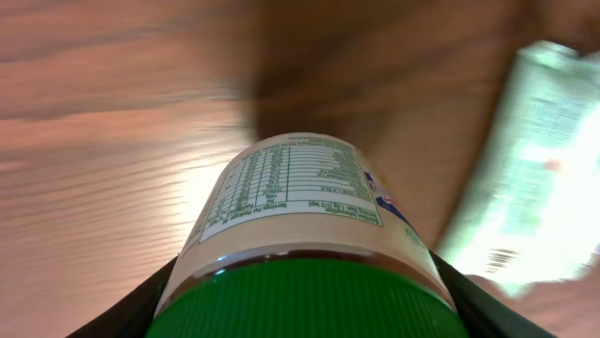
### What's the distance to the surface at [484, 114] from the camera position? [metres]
0.148 m

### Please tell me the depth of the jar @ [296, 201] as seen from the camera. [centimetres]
6.5 cm

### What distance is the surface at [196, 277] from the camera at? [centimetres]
5.7 cm

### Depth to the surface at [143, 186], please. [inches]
6.0 in

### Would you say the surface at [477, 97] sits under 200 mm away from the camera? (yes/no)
yes

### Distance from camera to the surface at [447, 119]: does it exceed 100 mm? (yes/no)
yes

